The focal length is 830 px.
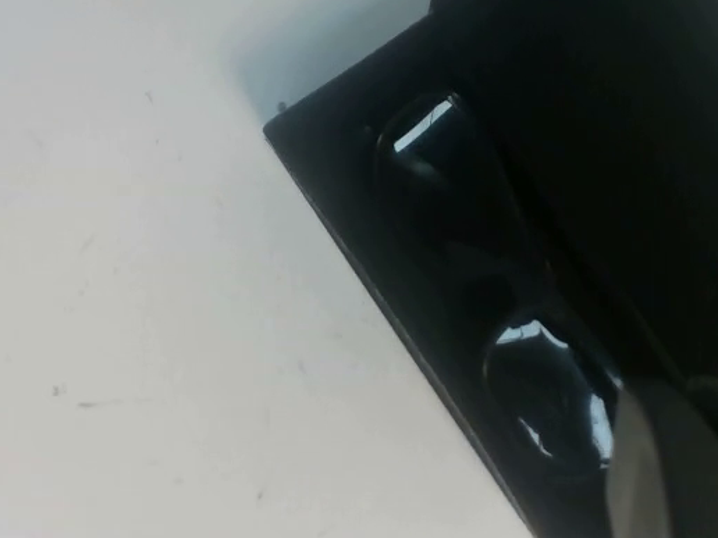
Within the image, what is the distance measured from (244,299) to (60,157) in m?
0.08

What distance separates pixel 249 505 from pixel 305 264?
0.09 metres

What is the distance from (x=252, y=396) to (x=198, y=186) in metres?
0.08

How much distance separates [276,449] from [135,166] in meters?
0.11

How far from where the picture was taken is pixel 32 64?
307 millimetres

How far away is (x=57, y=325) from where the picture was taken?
296mm

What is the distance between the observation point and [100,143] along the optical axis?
30.3 cm

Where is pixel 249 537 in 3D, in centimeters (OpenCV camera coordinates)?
(-3.8, 9.3, 28.8)

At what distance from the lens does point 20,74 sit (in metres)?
0.31

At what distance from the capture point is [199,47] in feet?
1.00

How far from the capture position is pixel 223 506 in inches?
11.39

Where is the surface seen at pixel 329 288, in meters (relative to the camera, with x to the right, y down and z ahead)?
(-0.011, 0.007, 0.296)

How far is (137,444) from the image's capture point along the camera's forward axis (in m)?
0.29

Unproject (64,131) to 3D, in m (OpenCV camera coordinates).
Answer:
(-0.106, -0.049, 0.304)

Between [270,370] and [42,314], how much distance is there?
0.08 meters

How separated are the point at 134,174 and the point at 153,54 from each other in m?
0.04

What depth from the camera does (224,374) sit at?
295 mm

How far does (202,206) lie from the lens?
299 millimetres
